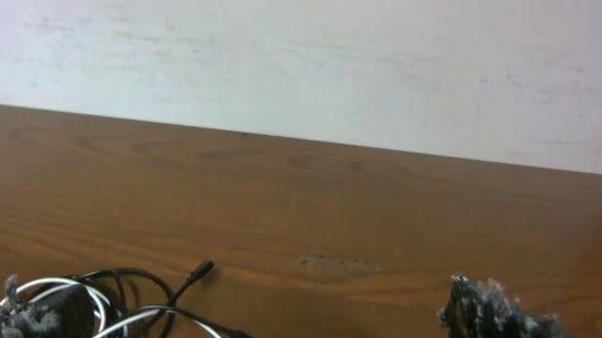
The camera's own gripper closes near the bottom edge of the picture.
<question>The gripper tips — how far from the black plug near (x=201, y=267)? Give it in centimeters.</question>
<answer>21.7 cm</answer>
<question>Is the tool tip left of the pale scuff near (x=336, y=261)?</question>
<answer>yes</answer>
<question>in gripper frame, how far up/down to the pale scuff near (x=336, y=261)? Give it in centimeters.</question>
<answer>down by 13.7 cm</answer>
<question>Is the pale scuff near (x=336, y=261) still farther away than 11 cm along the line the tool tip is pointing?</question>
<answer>yes</answer>
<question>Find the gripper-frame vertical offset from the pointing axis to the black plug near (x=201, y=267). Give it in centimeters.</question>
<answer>down by 11.3 cm</answer>
